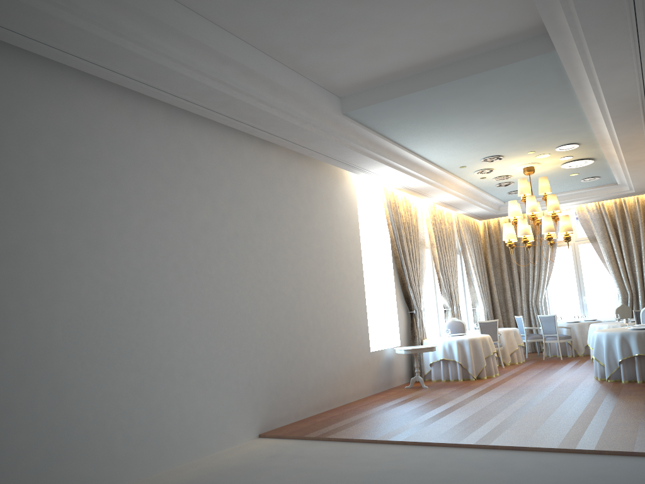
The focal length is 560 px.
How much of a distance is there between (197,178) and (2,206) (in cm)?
253

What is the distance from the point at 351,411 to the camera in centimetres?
862

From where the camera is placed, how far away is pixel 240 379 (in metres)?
7.23

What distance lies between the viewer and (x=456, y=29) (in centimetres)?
634

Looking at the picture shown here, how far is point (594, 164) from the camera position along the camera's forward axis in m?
12.2

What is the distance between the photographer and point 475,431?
21.4 ft

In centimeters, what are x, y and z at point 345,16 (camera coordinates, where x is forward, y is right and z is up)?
(588, 24, 237)

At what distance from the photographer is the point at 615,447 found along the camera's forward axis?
17.6ft

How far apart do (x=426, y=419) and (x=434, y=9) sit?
5083 mm

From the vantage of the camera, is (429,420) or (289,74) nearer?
(289,74)

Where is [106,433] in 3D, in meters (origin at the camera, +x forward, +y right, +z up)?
(5.45, -2.11, -1.87)

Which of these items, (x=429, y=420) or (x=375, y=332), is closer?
(x=429, y=420)

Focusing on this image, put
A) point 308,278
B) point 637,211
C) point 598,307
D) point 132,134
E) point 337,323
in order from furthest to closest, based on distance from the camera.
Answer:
point 598,307, point 637,211, point 337,323, point 308,278, point 132,134

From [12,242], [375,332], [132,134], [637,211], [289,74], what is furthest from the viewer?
[637,211]

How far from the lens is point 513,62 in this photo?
6787 millimetres

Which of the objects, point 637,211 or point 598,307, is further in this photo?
point 598,307

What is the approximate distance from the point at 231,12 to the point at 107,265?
286 cm

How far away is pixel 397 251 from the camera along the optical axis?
39.0ft

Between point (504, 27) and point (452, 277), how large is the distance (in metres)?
8.71

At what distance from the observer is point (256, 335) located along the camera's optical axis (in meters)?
7.62

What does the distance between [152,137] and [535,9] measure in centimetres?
450

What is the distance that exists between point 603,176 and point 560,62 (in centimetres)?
782

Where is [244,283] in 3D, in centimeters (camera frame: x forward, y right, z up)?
(756, -105, -57)
